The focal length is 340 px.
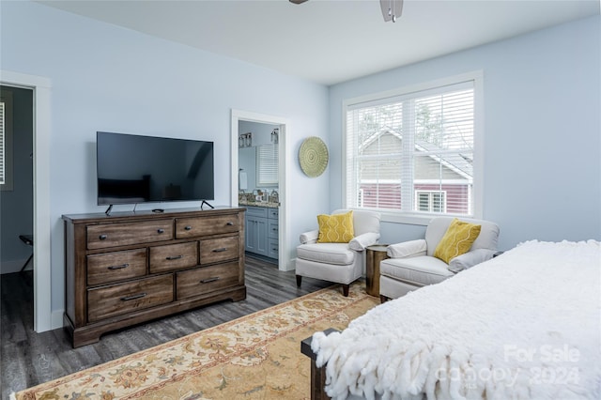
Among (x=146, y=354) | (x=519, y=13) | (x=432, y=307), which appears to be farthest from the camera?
(x=519, y=13)

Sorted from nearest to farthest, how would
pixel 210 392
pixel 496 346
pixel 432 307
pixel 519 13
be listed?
pixel 496 346, pixel 432 307, pixel 210 392, pixel 519 13

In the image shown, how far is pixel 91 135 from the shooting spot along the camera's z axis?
3.03 metres

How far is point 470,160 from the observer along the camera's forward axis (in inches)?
147

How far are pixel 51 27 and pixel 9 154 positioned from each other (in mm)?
2832

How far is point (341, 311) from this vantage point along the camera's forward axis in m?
3.29

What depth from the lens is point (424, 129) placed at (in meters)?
4.10

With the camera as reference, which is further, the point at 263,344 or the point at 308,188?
the point at 308,188

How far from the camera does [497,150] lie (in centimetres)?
351

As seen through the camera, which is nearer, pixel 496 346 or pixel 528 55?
pixel 496 346

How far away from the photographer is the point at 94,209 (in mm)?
3066

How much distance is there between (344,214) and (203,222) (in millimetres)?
1836

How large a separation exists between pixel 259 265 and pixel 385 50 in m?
3.37

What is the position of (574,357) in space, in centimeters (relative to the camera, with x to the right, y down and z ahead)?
(68, 39, 84)

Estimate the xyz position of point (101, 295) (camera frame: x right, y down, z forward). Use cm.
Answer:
(-158, 76, 269)

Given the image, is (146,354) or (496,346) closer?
(496,346)

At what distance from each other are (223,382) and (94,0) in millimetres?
3023

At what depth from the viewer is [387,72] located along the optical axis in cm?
439

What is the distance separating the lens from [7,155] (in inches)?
184

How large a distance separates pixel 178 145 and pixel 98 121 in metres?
0.71

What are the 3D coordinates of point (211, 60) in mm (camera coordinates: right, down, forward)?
(-1004, -1577, 3824)

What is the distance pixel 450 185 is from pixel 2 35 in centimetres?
437

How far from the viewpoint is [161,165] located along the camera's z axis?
3.23m
